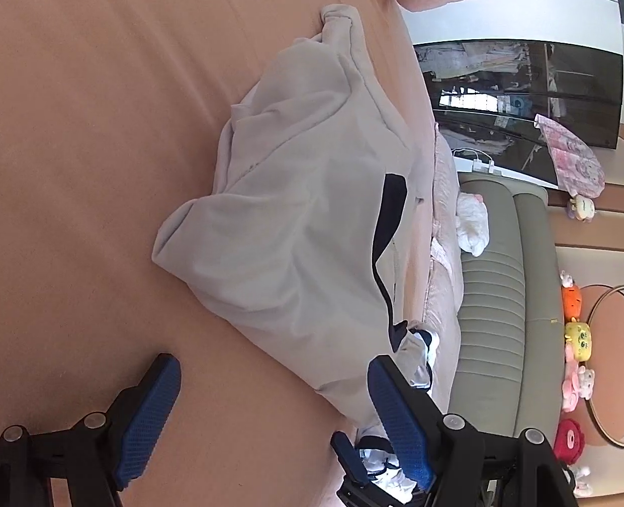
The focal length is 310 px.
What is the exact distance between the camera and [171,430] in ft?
0.33

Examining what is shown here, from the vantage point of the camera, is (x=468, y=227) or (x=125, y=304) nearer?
(x=125, y=304)

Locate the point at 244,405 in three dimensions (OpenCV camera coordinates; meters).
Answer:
(-0.034, 0.079, 0.144)

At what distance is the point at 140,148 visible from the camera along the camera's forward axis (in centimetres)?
9.3

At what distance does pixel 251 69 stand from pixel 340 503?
43.4cm

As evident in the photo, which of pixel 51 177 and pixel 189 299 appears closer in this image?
pixel 51 177

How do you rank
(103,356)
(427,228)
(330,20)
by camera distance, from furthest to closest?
1. (427,228)
2. (330,20)
3. (103,356)

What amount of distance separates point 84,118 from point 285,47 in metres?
0.16

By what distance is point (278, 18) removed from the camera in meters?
0.17

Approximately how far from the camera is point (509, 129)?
5.980 feet

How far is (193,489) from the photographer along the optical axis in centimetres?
10.7

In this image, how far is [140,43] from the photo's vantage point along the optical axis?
8.7cm

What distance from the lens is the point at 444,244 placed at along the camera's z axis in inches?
34.84

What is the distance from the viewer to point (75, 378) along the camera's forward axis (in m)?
0.07

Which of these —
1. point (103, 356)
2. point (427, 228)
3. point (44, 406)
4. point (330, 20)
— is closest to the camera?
point (44, 406)

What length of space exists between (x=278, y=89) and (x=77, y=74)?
100 mm

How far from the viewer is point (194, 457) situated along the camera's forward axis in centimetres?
11.0

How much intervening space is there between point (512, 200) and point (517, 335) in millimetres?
748

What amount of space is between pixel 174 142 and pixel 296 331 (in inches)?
3.82

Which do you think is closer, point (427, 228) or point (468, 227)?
point (427, 228)

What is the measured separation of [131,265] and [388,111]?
1.082 ft

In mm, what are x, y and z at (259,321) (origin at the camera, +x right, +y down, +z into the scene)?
(-22, 28, 125)

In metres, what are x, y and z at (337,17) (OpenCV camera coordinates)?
(0.033, -0.230, 0.238)
